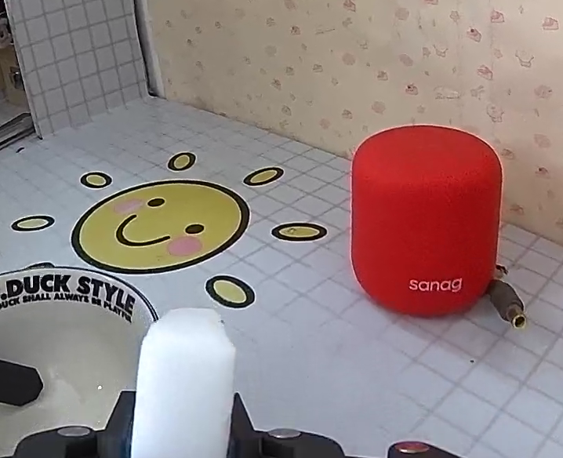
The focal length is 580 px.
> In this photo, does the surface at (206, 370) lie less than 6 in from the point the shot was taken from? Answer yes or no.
Yes.
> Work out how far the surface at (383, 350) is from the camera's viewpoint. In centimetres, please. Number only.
28.0
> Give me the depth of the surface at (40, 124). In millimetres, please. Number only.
543
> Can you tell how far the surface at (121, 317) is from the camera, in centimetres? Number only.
22.5
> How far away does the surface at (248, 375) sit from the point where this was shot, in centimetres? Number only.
27.0
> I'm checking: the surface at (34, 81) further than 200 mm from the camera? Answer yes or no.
Yes.
